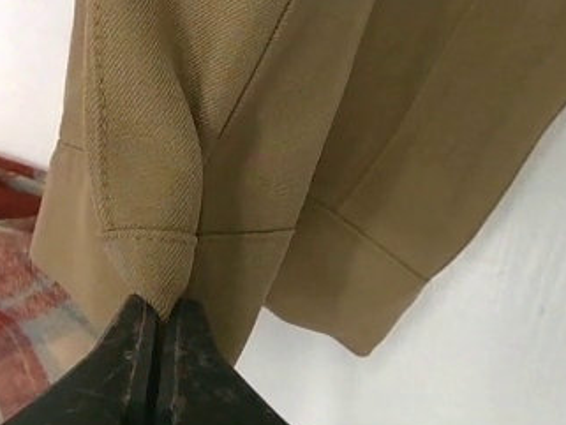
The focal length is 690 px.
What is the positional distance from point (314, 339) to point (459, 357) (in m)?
0.057

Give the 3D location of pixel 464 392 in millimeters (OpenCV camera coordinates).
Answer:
(69, 70, 274)

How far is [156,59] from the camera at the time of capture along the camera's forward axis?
13.9 centimetres

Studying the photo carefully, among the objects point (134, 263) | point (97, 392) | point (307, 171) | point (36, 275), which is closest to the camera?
point (97, 392)

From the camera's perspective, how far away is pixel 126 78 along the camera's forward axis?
13.8cm

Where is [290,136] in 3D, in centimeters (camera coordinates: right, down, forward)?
(0.1, -1.7, 15.8)

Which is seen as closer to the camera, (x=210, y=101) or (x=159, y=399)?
(x=159, y=399)

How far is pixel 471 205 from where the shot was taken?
0.839 ft

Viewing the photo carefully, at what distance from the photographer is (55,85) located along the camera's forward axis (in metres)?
0.302

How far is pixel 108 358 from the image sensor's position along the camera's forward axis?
0.336ft

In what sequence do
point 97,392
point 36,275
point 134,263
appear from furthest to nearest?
point 36,275 → point 134,263 → point 97,392

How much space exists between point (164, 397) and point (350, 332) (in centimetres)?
19.2

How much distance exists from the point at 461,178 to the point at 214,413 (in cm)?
18.9

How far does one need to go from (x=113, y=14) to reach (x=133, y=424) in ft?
0.289

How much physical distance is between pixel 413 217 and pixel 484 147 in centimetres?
3.5

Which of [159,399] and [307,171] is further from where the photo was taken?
[307,171]

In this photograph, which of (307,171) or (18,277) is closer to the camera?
(307,171)

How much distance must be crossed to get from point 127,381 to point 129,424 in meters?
0.015

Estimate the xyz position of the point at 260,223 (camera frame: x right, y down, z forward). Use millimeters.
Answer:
(-6, 3, 161)

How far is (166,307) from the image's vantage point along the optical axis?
0.435 ft

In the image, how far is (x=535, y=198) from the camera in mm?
251

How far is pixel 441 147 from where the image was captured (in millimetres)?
254

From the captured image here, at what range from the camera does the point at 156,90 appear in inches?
5.48
